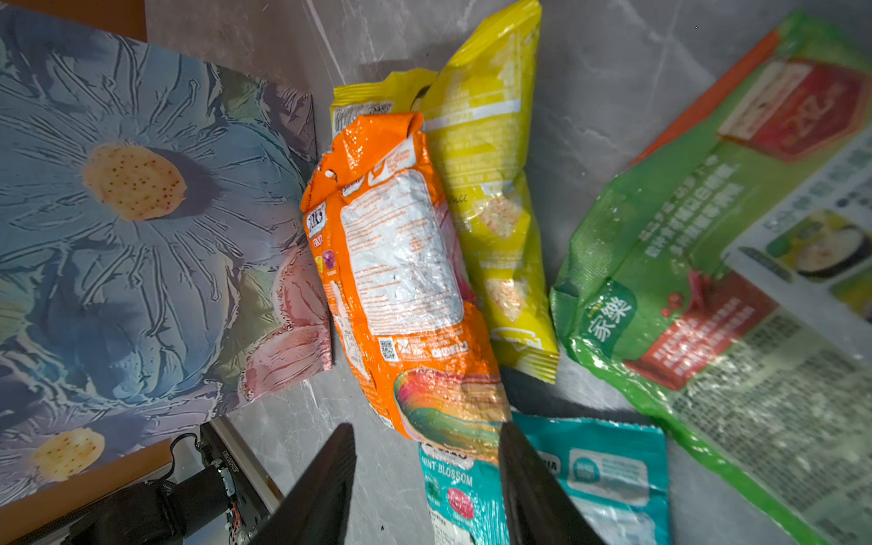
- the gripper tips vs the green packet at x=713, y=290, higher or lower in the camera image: lower
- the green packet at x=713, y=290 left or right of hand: right
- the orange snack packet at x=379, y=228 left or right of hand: left
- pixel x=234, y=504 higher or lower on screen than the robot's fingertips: lower
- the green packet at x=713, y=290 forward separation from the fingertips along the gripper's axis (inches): 1.2
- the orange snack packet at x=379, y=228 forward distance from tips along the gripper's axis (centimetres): 6.3
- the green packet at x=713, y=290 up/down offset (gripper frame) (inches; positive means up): 1.3
